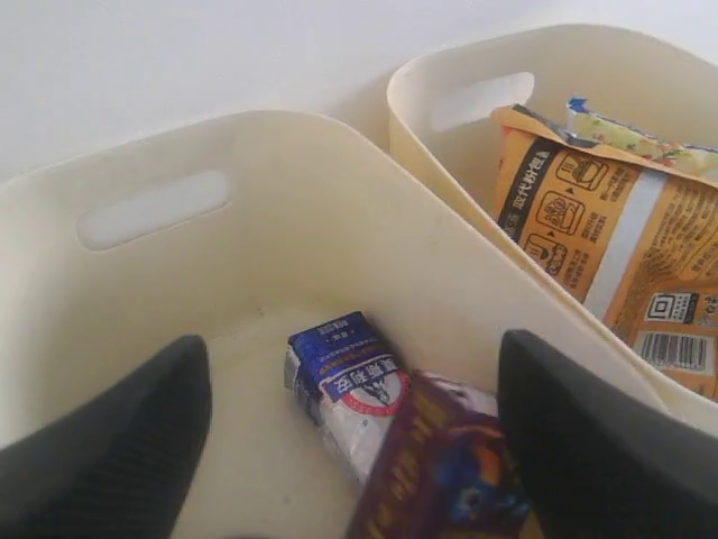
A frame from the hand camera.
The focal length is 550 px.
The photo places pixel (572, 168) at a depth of 0.232 m.
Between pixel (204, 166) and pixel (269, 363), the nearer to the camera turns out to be pixel (204, 166).
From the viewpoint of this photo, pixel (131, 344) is 0.309 m away.
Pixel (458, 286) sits 0.228 m from the camera.
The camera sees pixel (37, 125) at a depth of 0.227 m.
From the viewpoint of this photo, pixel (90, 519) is 0.065 m away.
